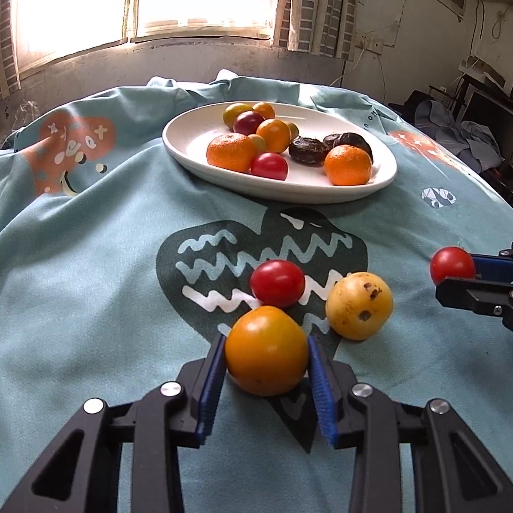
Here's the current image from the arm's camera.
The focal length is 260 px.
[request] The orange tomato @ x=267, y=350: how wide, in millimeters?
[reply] The true width of the orange tomato @ x=267, y=350 is 37 mm.
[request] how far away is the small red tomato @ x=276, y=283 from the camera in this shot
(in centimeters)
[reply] Relative to the camera, the small red tomato @ x=276, y=283 sits at a depth of 14.2 cm.
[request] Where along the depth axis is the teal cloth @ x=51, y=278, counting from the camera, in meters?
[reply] Measured from the camera, the teal cloth @ x=51, y=278 is 0.137 m away.
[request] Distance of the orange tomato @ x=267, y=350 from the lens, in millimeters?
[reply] The orange tomato @ x=267, y=350 is at a depth of 103 mm.
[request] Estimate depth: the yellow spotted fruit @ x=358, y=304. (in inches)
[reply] Seen from the camera, the yellow spotted fruit @ x=358, y=304 lies at a depth of 5.1 in.
